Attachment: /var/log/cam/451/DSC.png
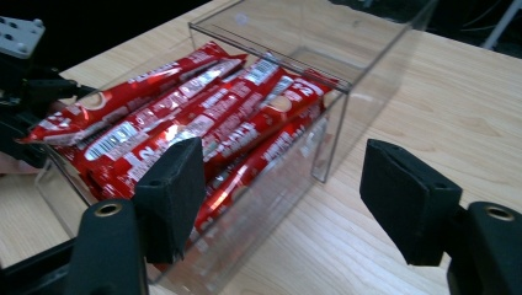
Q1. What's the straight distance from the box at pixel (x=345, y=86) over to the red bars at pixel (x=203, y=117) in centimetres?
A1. 9.2 cm

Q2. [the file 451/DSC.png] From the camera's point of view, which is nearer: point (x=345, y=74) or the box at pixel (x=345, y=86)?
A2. The box at pixel (x=345, y=86)

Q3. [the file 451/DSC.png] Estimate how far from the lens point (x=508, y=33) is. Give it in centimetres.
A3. 153.9 cm

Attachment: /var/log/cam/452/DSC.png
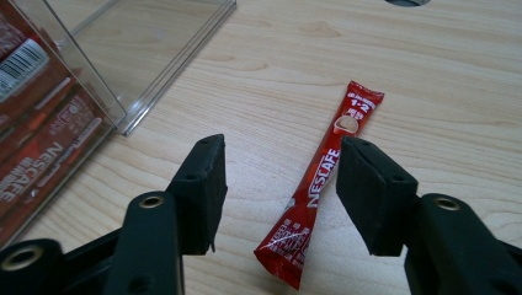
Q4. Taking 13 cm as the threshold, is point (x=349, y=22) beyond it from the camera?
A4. Yes

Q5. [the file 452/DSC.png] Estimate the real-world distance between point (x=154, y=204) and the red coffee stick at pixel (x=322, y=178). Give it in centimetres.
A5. 10.2 cm

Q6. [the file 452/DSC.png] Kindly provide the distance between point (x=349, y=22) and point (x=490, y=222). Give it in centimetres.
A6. 19.7 cm

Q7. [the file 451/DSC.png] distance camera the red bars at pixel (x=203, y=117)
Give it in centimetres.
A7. 16.4 cm

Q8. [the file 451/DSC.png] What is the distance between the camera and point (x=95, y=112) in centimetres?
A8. 16.9 cm

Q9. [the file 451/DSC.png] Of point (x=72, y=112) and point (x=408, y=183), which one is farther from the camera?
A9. Point (x=72, y=112)

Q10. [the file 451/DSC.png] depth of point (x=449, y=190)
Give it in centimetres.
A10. 6.6 cm

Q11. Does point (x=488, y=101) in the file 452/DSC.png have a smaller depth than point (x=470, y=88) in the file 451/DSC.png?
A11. Yes

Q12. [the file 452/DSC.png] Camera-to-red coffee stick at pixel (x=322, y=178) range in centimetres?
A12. 15.0 cm

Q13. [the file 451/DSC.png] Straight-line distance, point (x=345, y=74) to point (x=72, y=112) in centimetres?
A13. 30.5 cm

